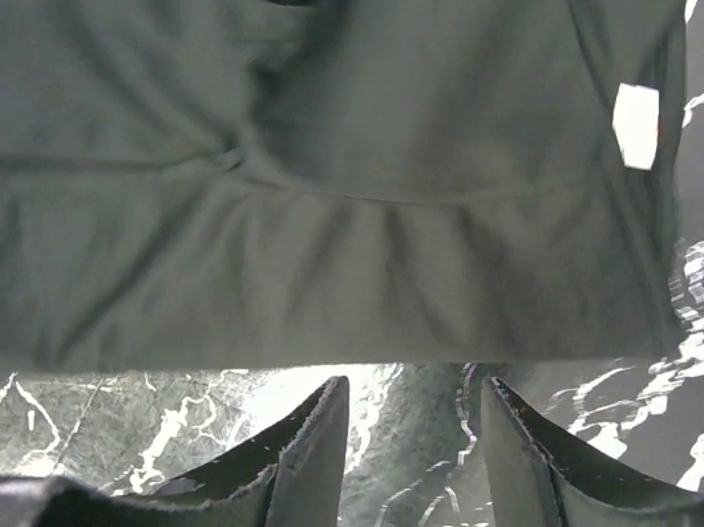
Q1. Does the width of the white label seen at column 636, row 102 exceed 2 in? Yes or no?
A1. no

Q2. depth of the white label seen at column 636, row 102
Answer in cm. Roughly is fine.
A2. I'd estimate 24 cm.

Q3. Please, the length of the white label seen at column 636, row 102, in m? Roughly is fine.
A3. 0.04 m, roughly.

